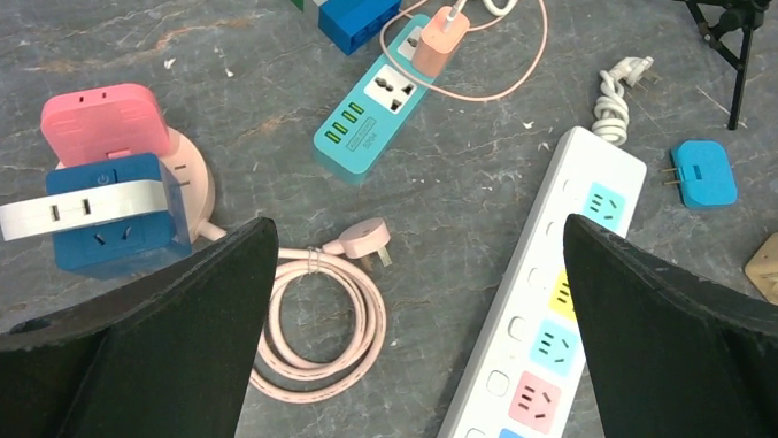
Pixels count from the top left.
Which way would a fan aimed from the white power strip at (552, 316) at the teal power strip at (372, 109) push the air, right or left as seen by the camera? left
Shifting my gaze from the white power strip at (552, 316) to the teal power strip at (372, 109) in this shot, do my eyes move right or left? left
